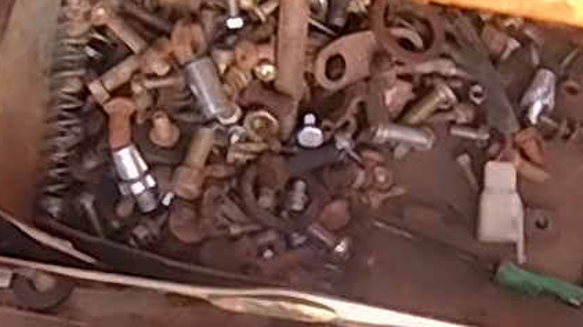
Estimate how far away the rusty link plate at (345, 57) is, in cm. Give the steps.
Edge pixels: (313, 76), (377, 46)
Actual size ≈ 2.9 cm
Size in pixels = √((377 - 313)² + (76 - 46)²) = 71 px
Focal length ≈ 840 px
Distance from the camera = focal length × actual size / size in pixels = 840 × 2.9 / 71 = 34.3 cm
